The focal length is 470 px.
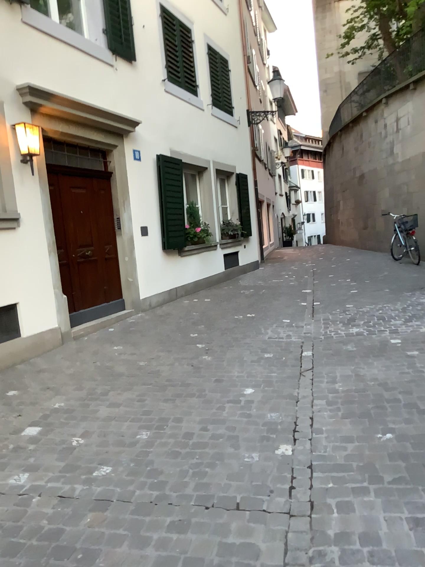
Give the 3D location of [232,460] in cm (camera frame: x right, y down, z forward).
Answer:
(12, 101, 260)

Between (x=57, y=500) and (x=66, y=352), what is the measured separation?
8.94 feet

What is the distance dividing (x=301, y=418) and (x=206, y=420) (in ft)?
2.05

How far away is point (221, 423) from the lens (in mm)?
3084

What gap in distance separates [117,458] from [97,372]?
160 cm

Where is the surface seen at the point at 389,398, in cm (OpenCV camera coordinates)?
(121, 82, 319)

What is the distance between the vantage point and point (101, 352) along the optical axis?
4.83m

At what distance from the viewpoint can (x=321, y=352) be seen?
441 cm

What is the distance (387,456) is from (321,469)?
0.37m

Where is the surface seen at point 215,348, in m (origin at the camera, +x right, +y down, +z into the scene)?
(0.03, 0.72, 4.82)

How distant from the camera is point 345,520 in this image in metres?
2.02

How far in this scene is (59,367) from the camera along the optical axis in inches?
173

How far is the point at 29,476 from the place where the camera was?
8.40 ft

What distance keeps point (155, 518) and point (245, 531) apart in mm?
418

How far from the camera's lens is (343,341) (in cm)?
466

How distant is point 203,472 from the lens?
249 cm

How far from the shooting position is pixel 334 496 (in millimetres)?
2203
